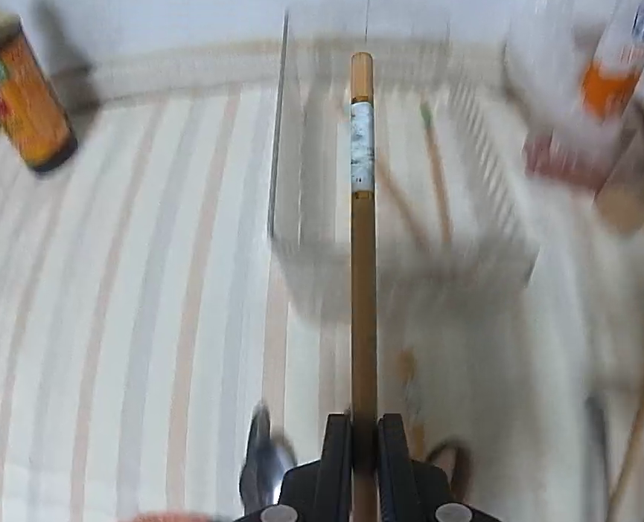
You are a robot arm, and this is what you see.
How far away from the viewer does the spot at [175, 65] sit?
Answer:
Approximately 0.429 m.
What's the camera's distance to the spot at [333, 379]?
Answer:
Approximately 0.296 m.
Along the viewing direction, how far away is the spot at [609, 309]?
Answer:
Approximately 0.315 m.
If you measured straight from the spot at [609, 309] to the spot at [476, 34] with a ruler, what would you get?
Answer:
Approximately 0.288 m.
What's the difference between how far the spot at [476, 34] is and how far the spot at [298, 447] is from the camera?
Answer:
Approximately 0.121 m.
